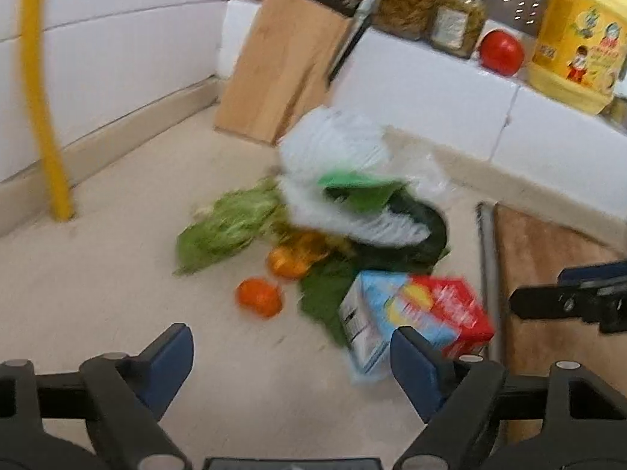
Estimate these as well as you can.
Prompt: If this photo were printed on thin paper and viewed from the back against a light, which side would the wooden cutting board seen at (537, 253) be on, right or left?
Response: left

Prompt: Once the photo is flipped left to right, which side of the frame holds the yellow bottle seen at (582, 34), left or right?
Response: left

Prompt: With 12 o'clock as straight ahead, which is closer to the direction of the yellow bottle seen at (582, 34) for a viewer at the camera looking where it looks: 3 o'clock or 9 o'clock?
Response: 3 o'clock

